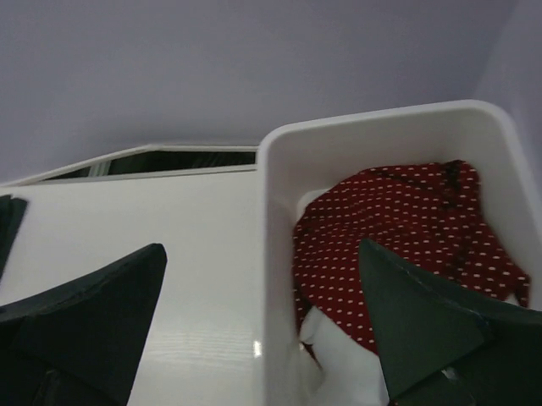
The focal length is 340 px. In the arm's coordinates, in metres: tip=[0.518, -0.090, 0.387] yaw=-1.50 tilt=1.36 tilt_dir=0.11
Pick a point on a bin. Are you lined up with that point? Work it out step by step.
Bin: at (275, 254)
Spot straight below the gripper: (319, 330)
Offset right in the picture ~ -0.041 m
Offset up in the picture ~ 0.079 m
Picture right, in the arm's axes = (cos(yaw), sin(yaw)) = (cos(-1.50), sin(-1.50)) = (0.071, -0.997)
Picture up, in the arm's axes = (-sin(yaw), cos(yaw)) = (0.997, 0.071)
Move = offset right * picture right + offset up * picture up = -0.041 * (0.071, -0.997) + 0.079 * (0.997, 0.071) = (0.076, 0.046) m
New position = tip + move = (0.518, -0.090) + (0.076, 0.046) = (0.594, -0.044) m
Distance to move = sqrt(0.076**2 + 0.046**2) = 0.089 m
Lined up (within 0.02 m)? 0.089 >= 0.02, so no
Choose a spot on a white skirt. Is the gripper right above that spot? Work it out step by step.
White skirt: at (339, 372)
Spot straight below the gripper: (319, 330)
Offset right in the picture ~ 0.017 m
Offset up in the picture ~ -0.045 m
Picture right, in the arm's axes = (cos(yaw), sin(yaw)) = (cos(-1.50), sin(-1.50)) = (0.071, -0.997)
Picture up, in the arm's axes = (-sin(yaw), cos(yaw)) = (0.997, 0.071)
Move = offset right * picture right + offset up * picture up = 0.017 * (0.071, -0.997) + (-0.045) * (0.997, 0.071) = (-0.044, -0.020) m
New position = tip + move = (0.518, -0.090) + (-0.044, -0.020) = (0.474, -0.110) m
Distance to move = sqrt((-0.044)**2 + (-0.020)**2) = 0.048 m
Lined up (within 0.02 m)? 0.048 >= 0.02, so no
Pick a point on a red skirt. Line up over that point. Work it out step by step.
Red skirt: at (398, 228)
Spot straight below the gripper: (319, 330)
Offset right in the picture ~ 0.109 m
Offset up in the picture ~ 0.119 m
Picture right, in the arm's axes = (cos(yaw), sin(yaw)) = (cos(-1.50), sin(-1.50)) = (0.071, -0.997)
Picture up, in the arm's axes = (-sin(yaw), cos(yaw)) = (0.997, 0.071)
Move = offset right * picture right + offset up * picture up = 0.109 * (0.071, -0.997) + 0.119 * (0.997, 0.071) = (0.126, -0.100) m
New position = tip + move = (0.518, -0.090) + (0.126, -0.100) = (0.644, -0.190) m
Distance to move = sqrt(0.126**2 + (-0.100)**2) = 0.161 m
Lined up already (within 0.02 m)? 0.161 >= 0.02, so no
